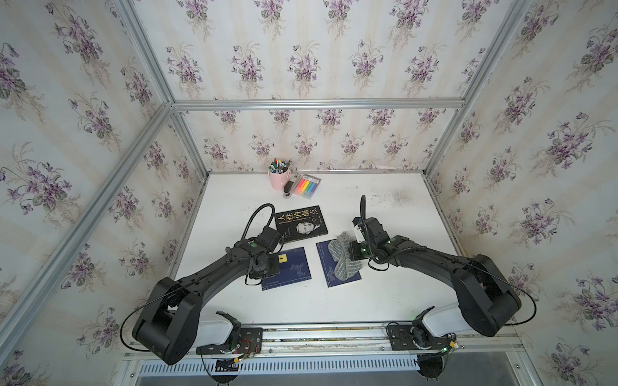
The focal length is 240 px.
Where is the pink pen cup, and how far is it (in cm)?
(278, 180), 112.7 cm
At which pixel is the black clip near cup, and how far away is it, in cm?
(286, 194), 112.7 cm
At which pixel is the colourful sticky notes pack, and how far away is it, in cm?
(306, 186), 116.5 cm
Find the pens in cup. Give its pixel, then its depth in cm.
(277, 166), 112.8 cm
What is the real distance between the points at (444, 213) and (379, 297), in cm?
56.9
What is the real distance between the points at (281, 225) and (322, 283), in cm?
30.0
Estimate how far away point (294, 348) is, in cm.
73.8
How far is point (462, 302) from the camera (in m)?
0.467
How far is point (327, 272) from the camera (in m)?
0.892
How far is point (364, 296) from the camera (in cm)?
84.6
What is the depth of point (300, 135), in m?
1.130
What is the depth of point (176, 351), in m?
0.412
